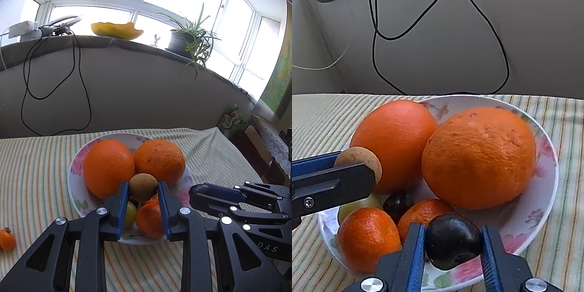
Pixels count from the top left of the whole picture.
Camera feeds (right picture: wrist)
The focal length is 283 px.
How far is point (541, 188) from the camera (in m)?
0.171
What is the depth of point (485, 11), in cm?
42.3
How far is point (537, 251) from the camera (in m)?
0.171
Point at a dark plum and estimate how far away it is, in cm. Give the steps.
Pixel: (452, 241)
Endpoints: (440, 215), (463, 263)
Apparent size = √((463 - 440)² + (263 - 215)²) = 53 px
Real size ≈ 2.3 cm
Depth = focal length × real size / apparent size = 283 × 2.3 / 53 = 12.3 cm
